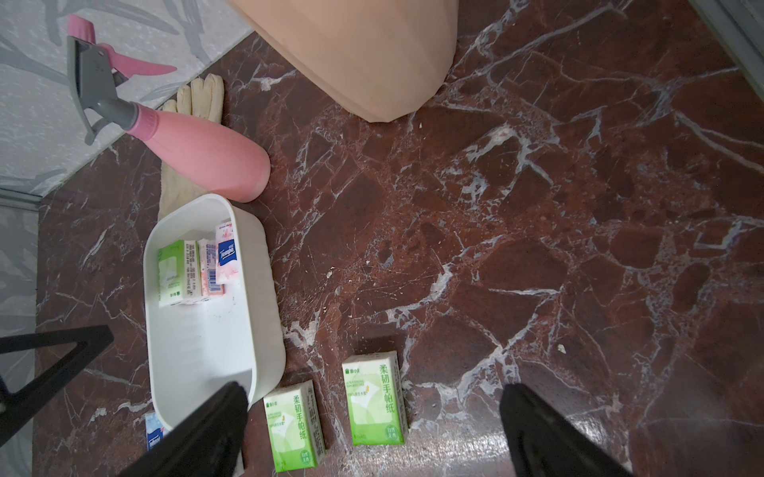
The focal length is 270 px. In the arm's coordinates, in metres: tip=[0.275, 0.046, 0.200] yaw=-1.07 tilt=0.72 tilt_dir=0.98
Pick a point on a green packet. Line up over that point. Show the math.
Green packet: pixel (370, 371)
Going straight down, the gripper lands at: (446, 323)
Offset right in the image ≈ -0.072 m
Offset up in the image ≈ -0.044 m
Image right, in the arm's axes = (cos(yaw), sin(yaw)) = (cos(-1.07), sin(-1.07)) = (0.480, -0.877)
Image up, in the arm's axes = (-sin(yaw), cos(yaw)) = (0.877, 0.480)
Move = offset right × image right + offset up × image up = -0.072 × (0.480, -0.877) + (-0.044) × (0.877, 0.480) = (-0.073, 0.042) m
New position = tip + move = (0.275, 0.046) + (-0.073, 0.042) = (0.202, 0.088) m
Distance to move = √((-0.073)² + 0.042²) = 0.084 m
Already lined up (within 0.02 m)? 0.084 ≥ 0.02, so no
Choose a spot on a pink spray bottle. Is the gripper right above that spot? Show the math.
Pink spray bottle: pixel (221, 161)
Going straight down, the gripper lands at: (446, 323)
Offset right in the image ≈ -0.246 m
Offset up in the image ≈ 0.172 m
Image right, in the arm's axes = (cos(yaw), sin(yaw)) = (cos(-1.07), sin(-1.07)) = (0.480, -0.877)
Image up, in the arm's axes = (-sin(yaw), cos(yaw)) = (0.877, 0.480)
Move = offset right × image right + offset up × image up = -0.246 × (0.480, -0.877) + 0.172 × (0.877, 0.480) = (0.033, 0.298) m
New position = tip + move = (0.275, 0.046) + (0.033, 0.298) = (0.308, 0.344) m
Distance to move = √(0.033² + 0.298²) = 0.300 m
Lined up (within 0.02 m)? 0.300 ≥ 0.02, so no
